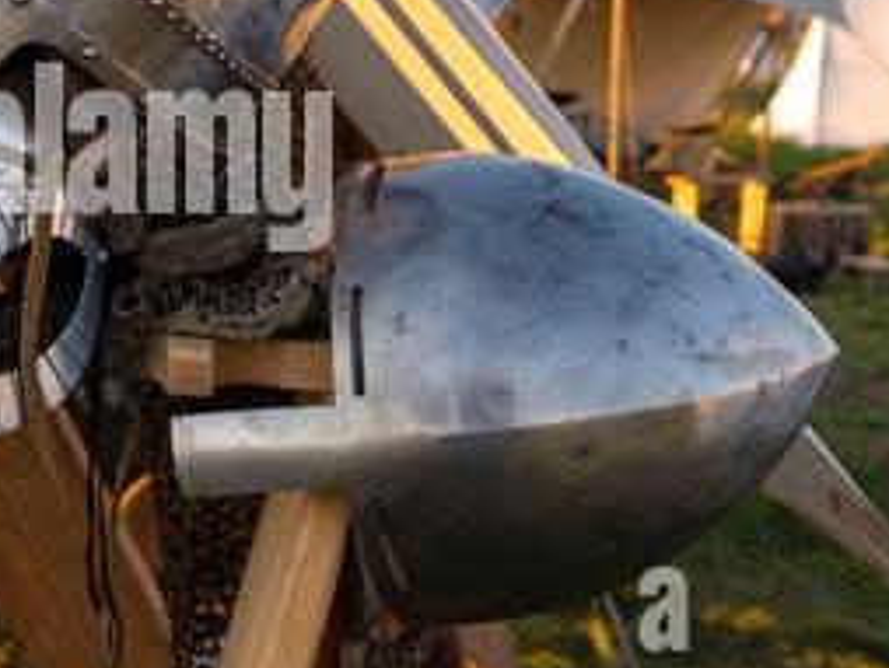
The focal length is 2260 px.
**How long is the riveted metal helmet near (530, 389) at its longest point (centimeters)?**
30.0 centimeters

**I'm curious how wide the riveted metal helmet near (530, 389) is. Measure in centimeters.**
20.5 centimeters

